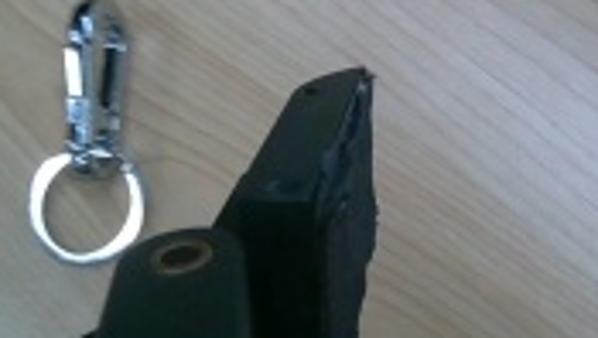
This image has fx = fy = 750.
Q: Estimate how far from the lens the point at (545, 322) is. Answer in centimetres.
A: 17.6
Q: How much distance separates the camera from the clasp at (90, 138)? Answer in centimetres.
A: 19.8
Q: Find the depth of the point at (220, 261). Answer in centimetres.
A: 7.2
Q: Quick check: how far is the point at (59, 128) from the clasp at (90, 138)? Answer in centimetres.
A: 2.1
